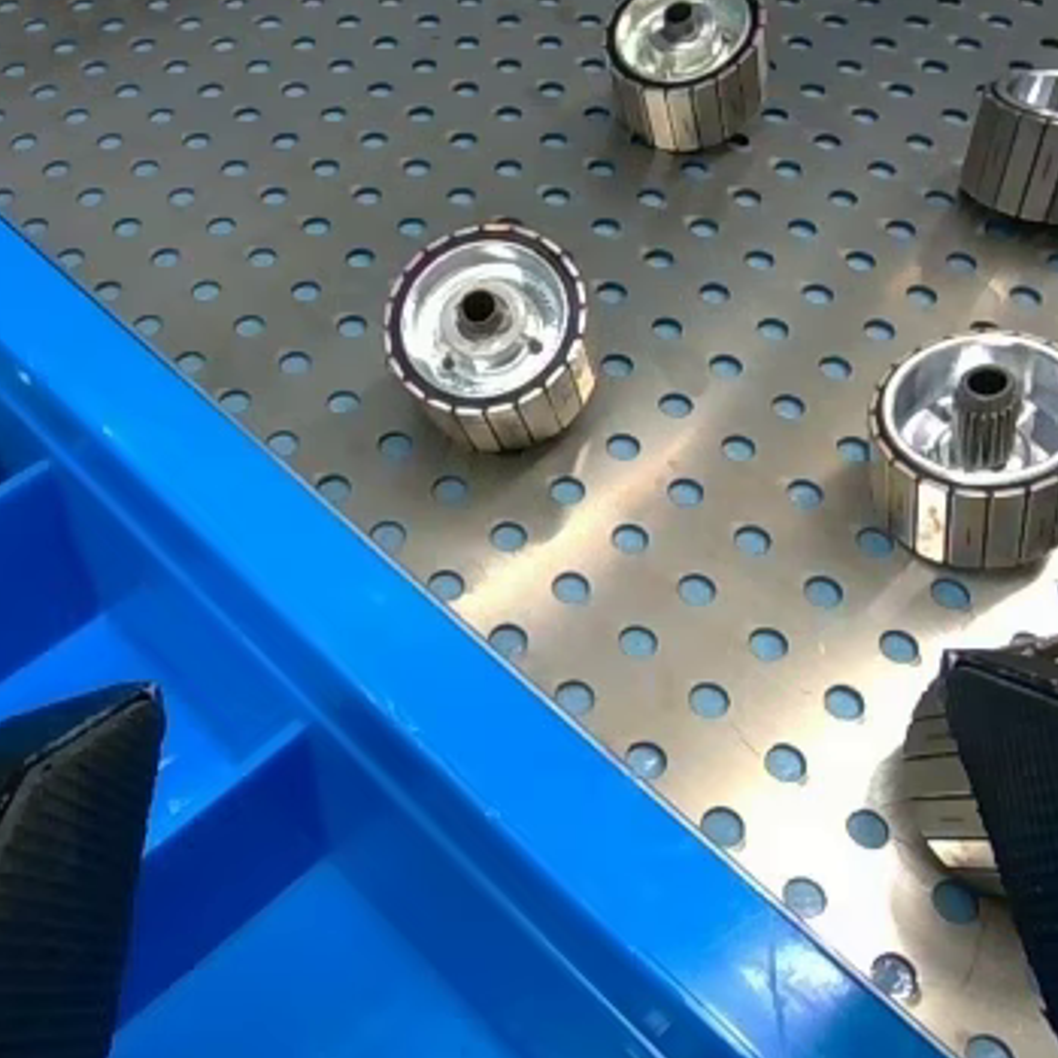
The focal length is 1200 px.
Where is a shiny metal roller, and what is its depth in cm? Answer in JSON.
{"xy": [986, 425], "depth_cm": 20.0}
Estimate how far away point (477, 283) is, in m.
0.235
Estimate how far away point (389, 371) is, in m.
0.244
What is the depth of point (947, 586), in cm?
21.2
